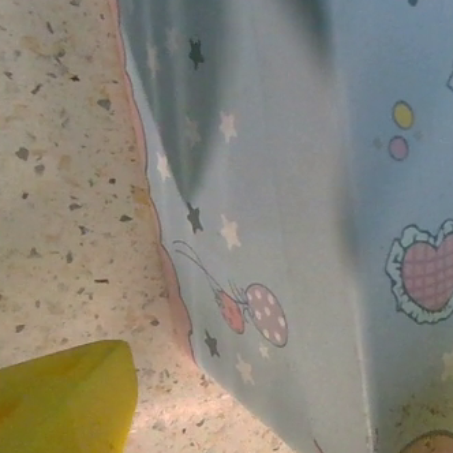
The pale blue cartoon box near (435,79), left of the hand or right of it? The answer is right.
